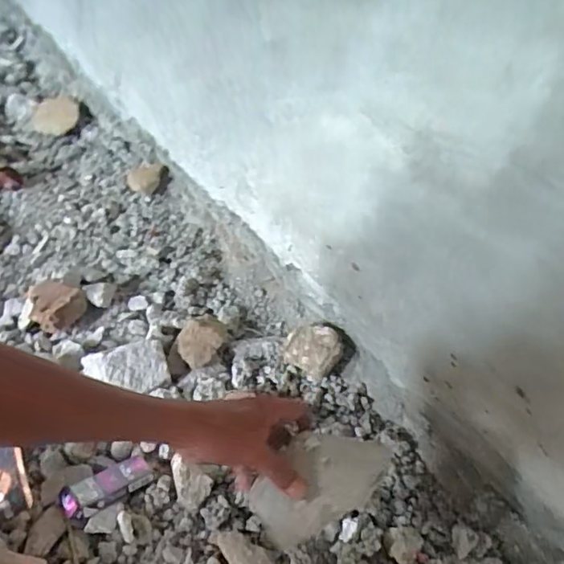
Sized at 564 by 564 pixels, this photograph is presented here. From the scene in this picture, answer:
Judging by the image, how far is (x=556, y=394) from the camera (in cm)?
47.9

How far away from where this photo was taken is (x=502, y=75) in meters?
0.41

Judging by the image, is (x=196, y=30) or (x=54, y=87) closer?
(x=196, y=30)

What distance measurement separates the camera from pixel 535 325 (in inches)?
18.93

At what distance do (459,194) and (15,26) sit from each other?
1.77 meters

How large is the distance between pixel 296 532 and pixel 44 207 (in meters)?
0.88

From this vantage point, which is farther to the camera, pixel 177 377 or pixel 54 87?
pixel 54 87

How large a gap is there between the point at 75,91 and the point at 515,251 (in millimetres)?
1289

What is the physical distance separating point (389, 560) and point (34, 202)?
37.27 inches

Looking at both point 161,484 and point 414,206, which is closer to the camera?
point 414,206

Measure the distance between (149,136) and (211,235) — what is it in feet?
1.03

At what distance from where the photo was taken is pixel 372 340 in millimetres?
703

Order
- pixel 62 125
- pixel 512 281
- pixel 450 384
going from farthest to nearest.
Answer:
pixel 62 125
pixel 450 384
pixel 512 281

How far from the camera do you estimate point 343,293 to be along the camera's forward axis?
71.0cm

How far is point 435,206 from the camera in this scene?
1.712ft

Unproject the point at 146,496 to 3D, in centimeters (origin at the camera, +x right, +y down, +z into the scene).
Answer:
(-17.0, 27.0, 67.8)

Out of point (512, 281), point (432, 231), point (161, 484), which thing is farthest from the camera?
point (161, 484)

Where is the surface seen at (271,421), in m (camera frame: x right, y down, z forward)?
(-0.010, 0.131, 0.506)

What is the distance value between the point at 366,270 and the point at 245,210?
11.65 inches

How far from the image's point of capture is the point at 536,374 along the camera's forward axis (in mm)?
496

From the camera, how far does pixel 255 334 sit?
857mm

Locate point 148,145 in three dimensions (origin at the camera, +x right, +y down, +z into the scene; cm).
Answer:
(-29.2, -29.8, 118.0)

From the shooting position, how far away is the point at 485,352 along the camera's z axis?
542 mm
